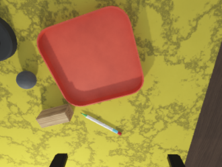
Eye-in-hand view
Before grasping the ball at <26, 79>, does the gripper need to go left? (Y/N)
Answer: Y
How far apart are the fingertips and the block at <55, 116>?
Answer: The distance separating the block at <55, 116> from the fingertips is 29.2 cm.
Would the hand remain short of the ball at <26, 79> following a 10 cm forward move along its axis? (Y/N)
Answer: Y
